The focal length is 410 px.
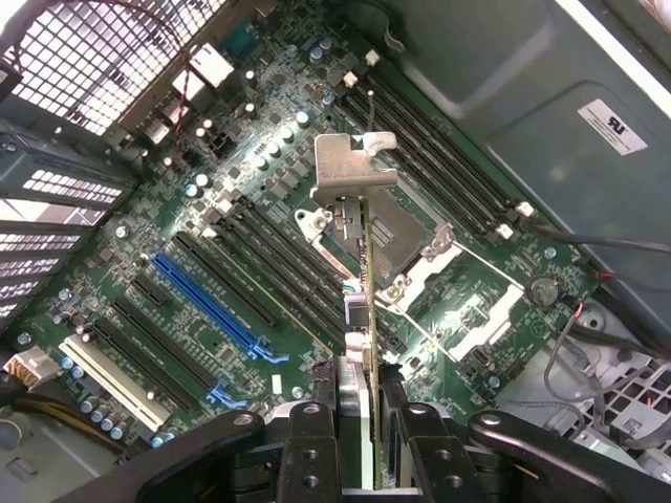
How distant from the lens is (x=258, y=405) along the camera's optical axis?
288 mm

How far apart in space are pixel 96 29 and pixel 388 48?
17.3 centimetres

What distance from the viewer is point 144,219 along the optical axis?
282mm

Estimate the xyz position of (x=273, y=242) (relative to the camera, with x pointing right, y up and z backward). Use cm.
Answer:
(-4.2, 1.0, -28.2)

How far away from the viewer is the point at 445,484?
78 millimetres

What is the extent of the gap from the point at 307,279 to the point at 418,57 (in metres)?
0.161

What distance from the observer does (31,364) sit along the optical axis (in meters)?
0.264

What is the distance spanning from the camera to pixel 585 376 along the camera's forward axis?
0.311 meters

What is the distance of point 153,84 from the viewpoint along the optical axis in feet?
0.803

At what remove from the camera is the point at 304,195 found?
28.4 cm

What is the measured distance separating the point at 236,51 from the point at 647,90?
0.768 feet

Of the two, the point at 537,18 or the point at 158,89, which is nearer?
the point at 537,18

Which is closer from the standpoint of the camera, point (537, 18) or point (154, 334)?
point (537, 18)

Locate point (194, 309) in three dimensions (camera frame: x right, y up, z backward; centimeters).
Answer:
(-9.7, -3.7, -28.5)

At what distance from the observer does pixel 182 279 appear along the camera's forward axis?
0.911 feet

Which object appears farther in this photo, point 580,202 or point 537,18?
point 580,202

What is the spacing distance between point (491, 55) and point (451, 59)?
35 mm
